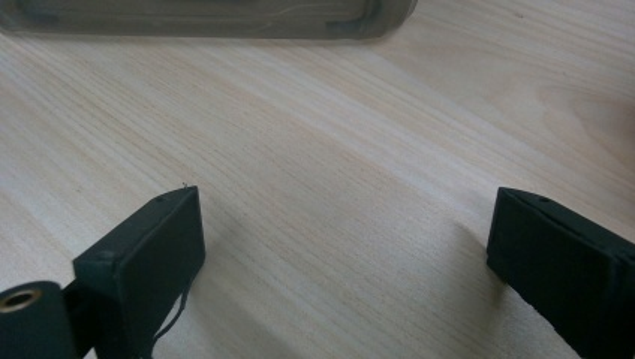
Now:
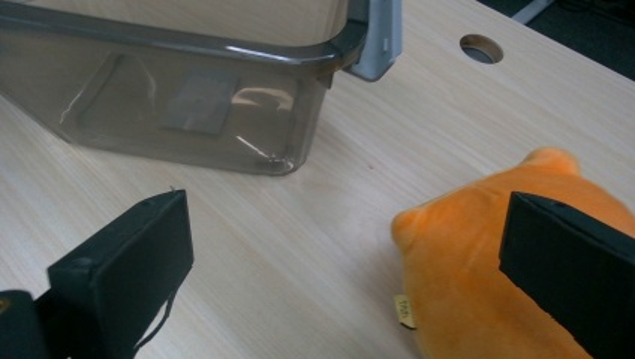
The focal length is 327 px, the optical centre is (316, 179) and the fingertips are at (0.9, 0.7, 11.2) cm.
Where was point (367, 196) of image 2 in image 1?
[532, 56]
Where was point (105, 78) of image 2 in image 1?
out of view
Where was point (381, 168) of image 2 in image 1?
[536, 15]
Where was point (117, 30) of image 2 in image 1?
out of view
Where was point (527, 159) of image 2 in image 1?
out of view
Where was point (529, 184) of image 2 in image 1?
out of view
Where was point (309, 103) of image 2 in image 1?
out of view
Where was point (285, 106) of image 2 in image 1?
out of view
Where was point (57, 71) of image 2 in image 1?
out of view
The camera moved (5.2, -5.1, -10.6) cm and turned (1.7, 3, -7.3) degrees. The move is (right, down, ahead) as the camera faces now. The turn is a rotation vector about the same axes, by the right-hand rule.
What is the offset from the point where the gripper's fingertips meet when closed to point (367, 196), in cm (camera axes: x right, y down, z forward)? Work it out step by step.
Match in image 1: (532, 56)
Lens distortion: small
With the camera's turn undone = (532, 56) rotated by (-1.7, -3, 7.3) degrees = (519, 97)
Disparity in x = 519 - 367 = 152 px
Pixels from centre = 519 - 316 = 203 px
Depth = (focal length · move right - pixels from centre · move ahead) / disparity = (327 · 5.2 - 203 · (-10.6)) / 152 = (1700.4 - (-2151.8)) / 152 = 3852.2 / 152 = 25.3 cm
Right of the camera = (x - centre x) · depth / focal length = (367 - 316) · 25.3 / 327 = 3.9 cm
Down from the camera = (y - centre y) · depth / focal length = (196 - 179) · 25.3 / 327 = 1.3 cm
From the fingertips = (right, down, depth) - fingertips = (3.9, 1.3, 25.3) - (0.9, 0.7, 11.2) = (3.0, 0.6, 14.1) cm
Would the fingertips close on that exact spot? no
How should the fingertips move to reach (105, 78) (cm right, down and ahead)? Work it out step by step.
Match in image 1: out of view, so can't triangulate
Estimated depth ≈ 16.8 cm
Right of the camera ≈ -11.0 cm
Down from the camera ≈ -5.2 cm
From the fingertips = (right, down, depth) - fingertips = (-11.0, -5.2, 16.8) - (0.9, 0.7, 11.2) = (-11.9, -5.9, 5.6) cm
Would the fingertips close on that exact spot? no
